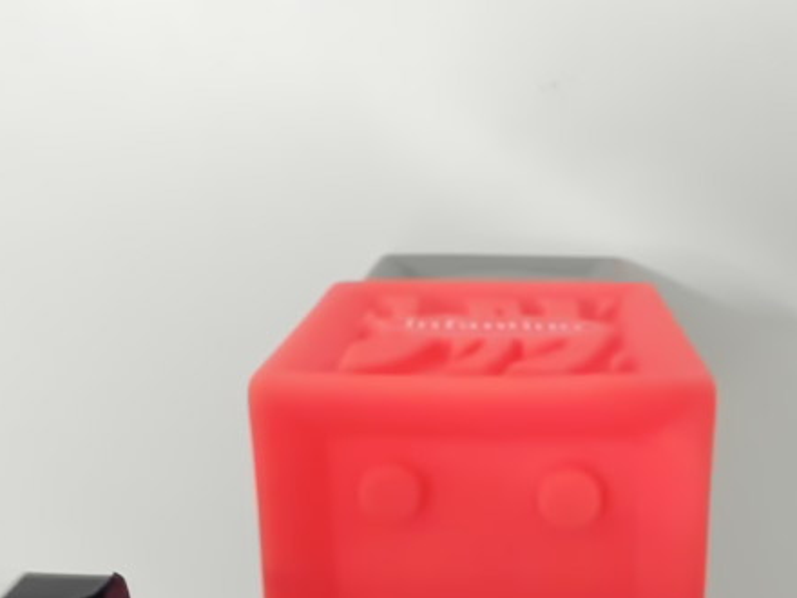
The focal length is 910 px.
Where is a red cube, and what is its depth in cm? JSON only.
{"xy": [484, 452], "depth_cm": 10.7}
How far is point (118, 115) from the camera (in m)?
0.20
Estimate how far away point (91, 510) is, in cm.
22.3
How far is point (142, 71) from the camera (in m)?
0.20
